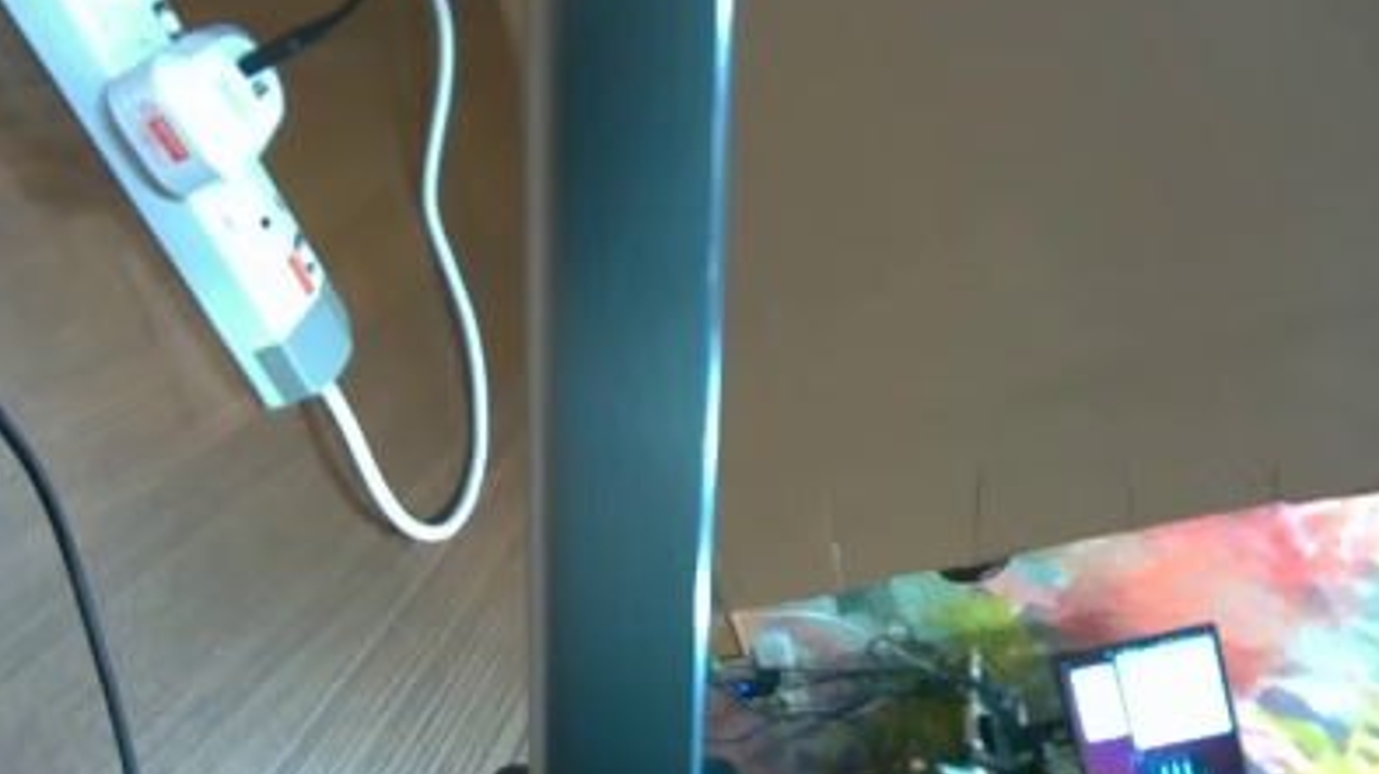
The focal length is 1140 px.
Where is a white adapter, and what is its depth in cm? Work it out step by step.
Position in the image: (180, 117)
Endpoints: (122, 188), (277, 86)
Span in pixels = sqrt((277 - 122)^2 + (188 - 86)^2) = 186 px
True span ≈ 7.1 cm
Distance from the camera = focal length * true span / span in pixels = 1140 * 7.1 / 186 = 43.5 cm
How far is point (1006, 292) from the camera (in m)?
0.814
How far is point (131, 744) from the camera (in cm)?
37.5
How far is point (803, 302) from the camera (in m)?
0.850
